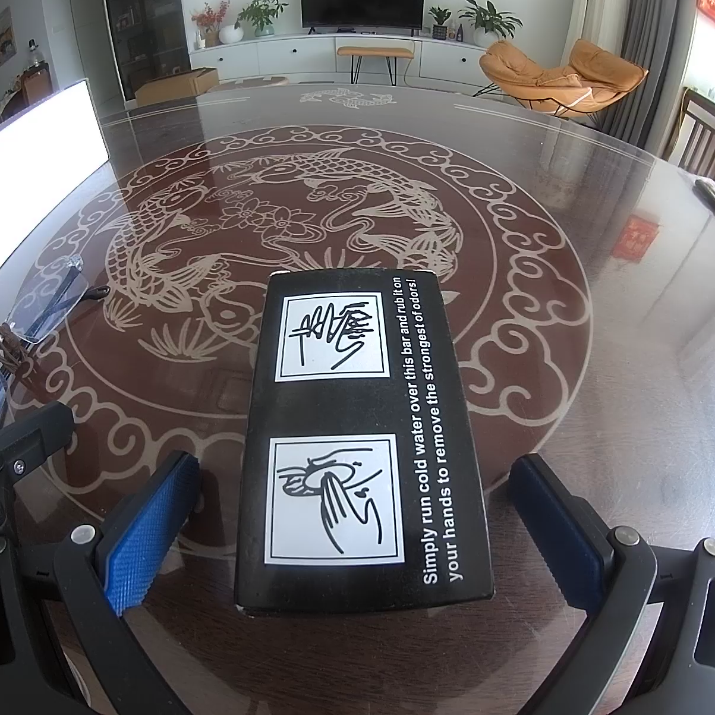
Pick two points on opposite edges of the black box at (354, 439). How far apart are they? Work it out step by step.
Real size ≈ 5.4 cm
Edge pixels: (246, 441), (471, 438)
Size in pixels = sqrt((471 - 246)^2 + (441 - 438)^2) = 225 px
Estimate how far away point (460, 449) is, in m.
0.081
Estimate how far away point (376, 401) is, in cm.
8.9
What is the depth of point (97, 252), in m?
0.184
